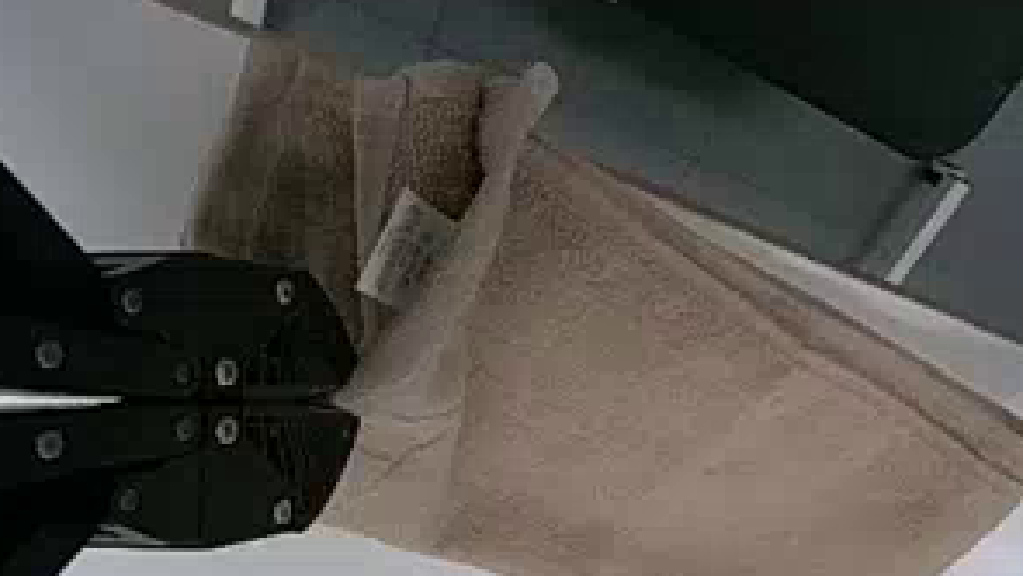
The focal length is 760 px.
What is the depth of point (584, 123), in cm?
105.4
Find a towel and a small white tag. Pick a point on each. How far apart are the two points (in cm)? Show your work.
Towel: at (657, 442), depth ≈ 32.5 cm
Small white tag: at (414, 220), depth ≈ 22.4 cm
Gap across the image ≈ 10.7 cm
Depth gap = 32.5 - 22.4 = 10.1 cm
Distance = √(gap across the image² + depth gap²) = √(10.7² + 10.1²) = 14.7 cm
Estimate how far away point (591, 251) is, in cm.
26.9
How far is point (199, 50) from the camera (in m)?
0.22
